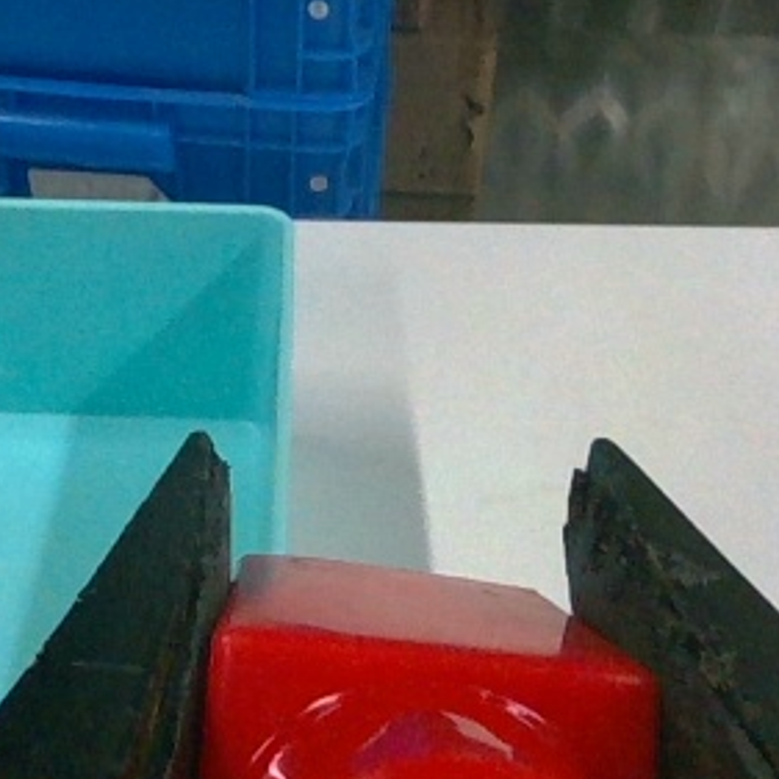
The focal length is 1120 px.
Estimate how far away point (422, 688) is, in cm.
7.8
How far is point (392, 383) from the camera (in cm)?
48.9
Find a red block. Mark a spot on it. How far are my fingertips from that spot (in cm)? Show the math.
Where the fingertips would meet: pixel (387, 478), depth ≈ 10.1 cm
Red block: pixel (400, 719), depth ≈ 7.4 cm
Ahead = object depth - fingertip depth = 7.4 - 10.1 = -2.7 cm
Right of the fingertips ≈ -0.1 cm
Down from the fingertips ≈ 1.0 cm
Total distance = sqrt(ahead^2 + right^2 + down^2) = sqrt((-2.7)^2 + (-0.1)^2 + 1.0^2) = 2.9 cm
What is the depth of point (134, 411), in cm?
45.6
